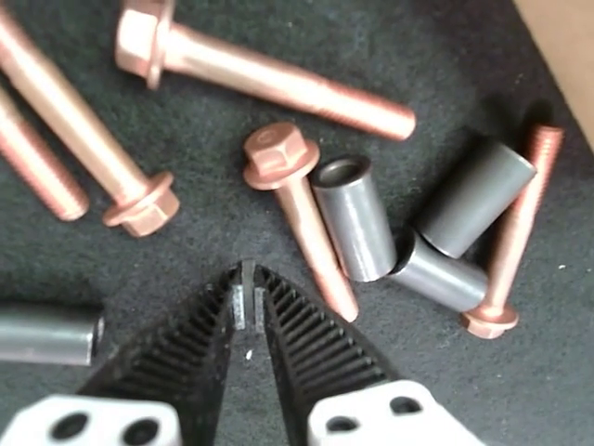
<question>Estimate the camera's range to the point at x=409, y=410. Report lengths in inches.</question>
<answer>3.1 inches</answer>
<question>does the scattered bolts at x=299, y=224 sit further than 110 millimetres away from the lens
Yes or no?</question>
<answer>yes</answer>
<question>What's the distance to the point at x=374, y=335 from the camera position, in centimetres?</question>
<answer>19.7 centimetres</answer>
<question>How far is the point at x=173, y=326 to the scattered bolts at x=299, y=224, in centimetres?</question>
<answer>5.9 centimetres</answer>
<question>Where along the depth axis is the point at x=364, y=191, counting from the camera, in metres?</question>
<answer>0.136 metres</answer>
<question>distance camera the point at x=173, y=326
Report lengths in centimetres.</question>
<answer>10.1 centimetres</answer>
